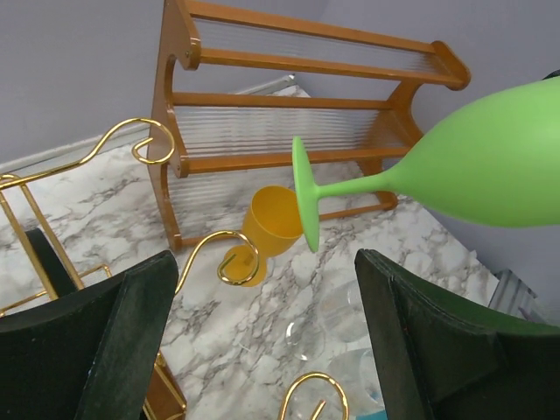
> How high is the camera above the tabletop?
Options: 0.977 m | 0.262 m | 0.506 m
0.506 m
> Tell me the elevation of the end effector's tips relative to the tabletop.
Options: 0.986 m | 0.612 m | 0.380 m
0.380 m
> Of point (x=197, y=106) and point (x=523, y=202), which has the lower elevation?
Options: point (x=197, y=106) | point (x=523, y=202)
point (x=197, y=106)
